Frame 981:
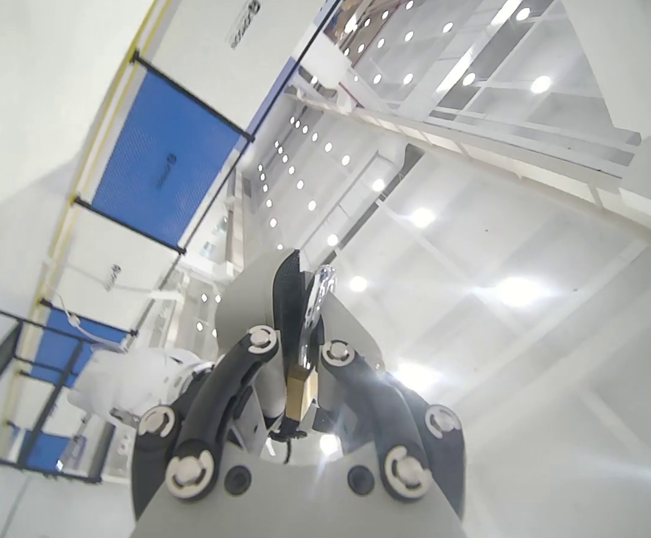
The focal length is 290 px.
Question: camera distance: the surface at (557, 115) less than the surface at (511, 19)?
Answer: yes

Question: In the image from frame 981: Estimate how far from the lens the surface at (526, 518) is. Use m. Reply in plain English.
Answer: Maybe 4.33 m.

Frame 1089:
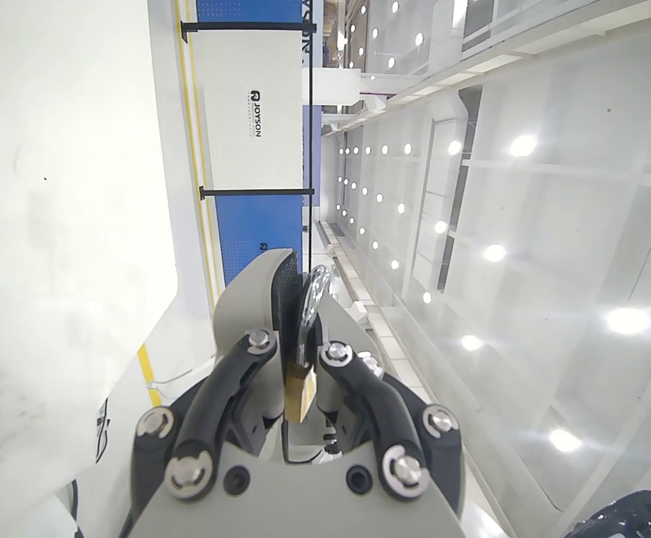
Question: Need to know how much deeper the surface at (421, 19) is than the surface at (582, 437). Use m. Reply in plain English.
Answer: Estimated 3.40 m.

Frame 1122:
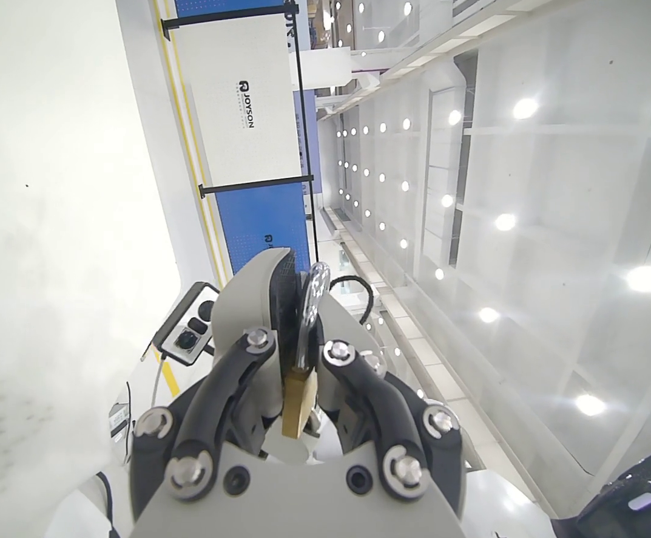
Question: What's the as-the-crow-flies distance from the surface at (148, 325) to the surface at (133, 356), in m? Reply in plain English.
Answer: About 0.07 m.

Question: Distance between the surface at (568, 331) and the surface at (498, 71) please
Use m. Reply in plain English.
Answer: About 6.51 m apart.

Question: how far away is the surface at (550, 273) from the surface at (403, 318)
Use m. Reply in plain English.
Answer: That's roughly 4.42 m.

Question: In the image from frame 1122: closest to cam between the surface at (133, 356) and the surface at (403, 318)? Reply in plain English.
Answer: The surface at (133, 356), it seems.

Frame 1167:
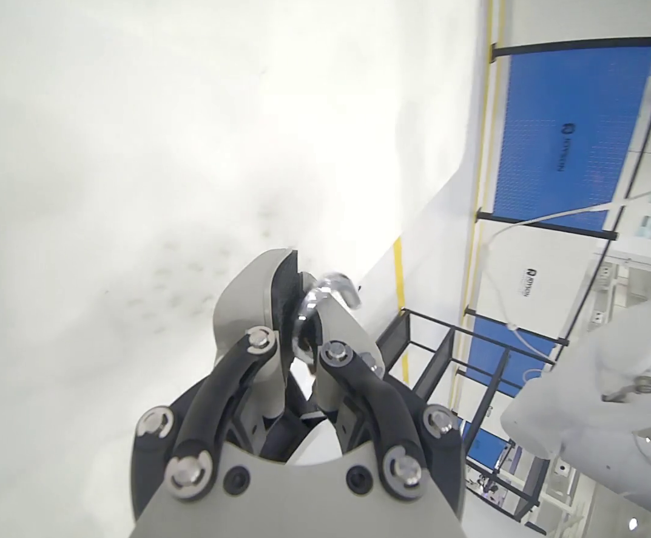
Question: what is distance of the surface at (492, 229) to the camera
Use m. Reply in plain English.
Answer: I'd estimate 3.23 m.

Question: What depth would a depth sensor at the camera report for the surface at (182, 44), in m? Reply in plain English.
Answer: Its depth is about 0.13 m.

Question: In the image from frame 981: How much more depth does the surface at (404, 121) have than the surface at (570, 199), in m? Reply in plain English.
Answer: 3.68 m.

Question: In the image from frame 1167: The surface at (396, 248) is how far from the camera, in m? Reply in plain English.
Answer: It's roughly 2.00 m from the lens.

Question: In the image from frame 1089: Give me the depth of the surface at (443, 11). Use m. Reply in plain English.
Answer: Around 8.42 m.

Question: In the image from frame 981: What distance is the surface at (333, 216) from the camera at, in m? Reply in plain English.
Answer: Approximately 10.26 m.

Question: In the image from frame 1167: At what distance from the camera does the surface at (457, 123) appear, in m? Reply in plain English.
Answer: Depth: 0.44 m.

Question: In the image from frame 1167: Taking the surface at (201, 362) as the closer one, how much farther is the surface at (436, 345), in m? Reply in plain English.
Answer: Something like 3.08 m.

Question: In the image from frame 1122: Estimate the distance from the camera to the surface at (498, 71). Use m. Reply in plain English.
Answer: The surface at (498, 71) sits about 7.36 m away.

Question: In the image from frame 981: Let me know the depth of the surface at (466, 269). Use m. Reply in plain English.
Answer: That's 7.25 m.

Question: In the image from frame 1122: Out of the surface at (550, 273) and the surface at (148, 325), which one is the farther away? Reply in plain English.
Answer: The surface at (550, 273) is the more distant one.

